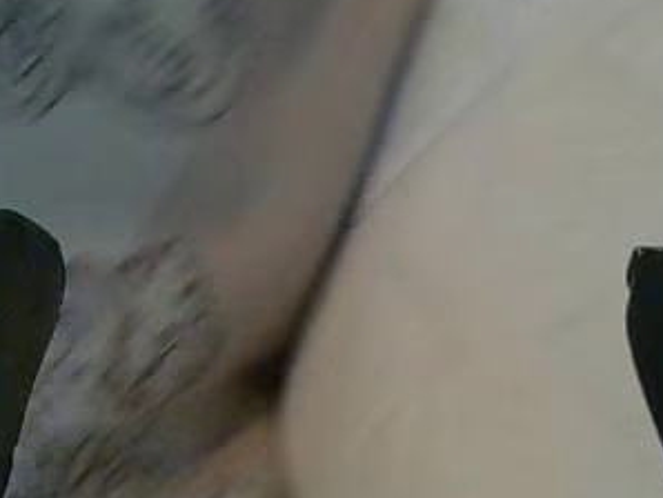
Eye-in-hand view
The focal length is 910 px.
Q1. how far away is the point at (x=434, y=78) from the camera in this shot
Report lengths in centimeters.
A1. 39.2 centimeters

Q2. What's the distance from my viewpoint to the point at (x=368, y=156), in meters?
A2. 0.386 meters

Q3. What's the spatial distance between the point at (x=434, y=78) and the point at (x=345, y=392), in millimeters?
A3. 145 millimeters

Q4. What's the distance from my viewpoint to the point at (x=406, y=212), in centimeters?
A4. 35.7 centimeters

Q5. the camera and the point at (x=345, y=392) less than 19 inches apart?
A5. yes

